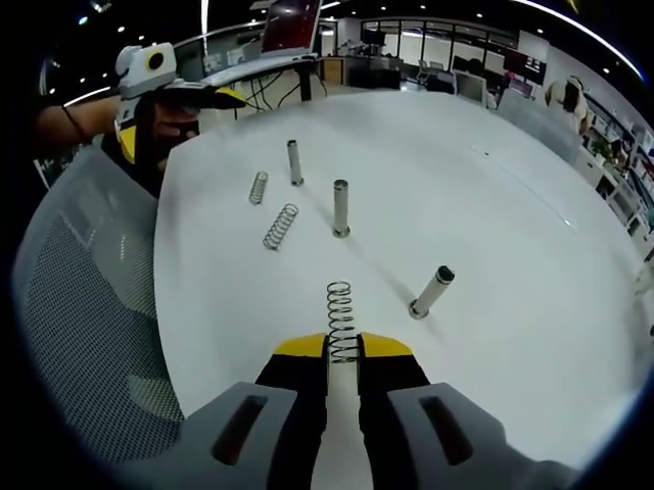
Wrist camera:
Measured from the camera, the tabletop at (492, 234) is 20.8 centimeters away.
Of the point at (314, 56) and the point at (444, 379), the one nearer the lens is the point at (444, 379).
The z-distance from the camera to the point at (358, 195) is 24.9 centimeters.
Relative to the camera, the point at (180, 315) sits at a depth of 15.3 centimeters.
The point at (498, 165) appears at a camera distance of 32.0 centimeters.
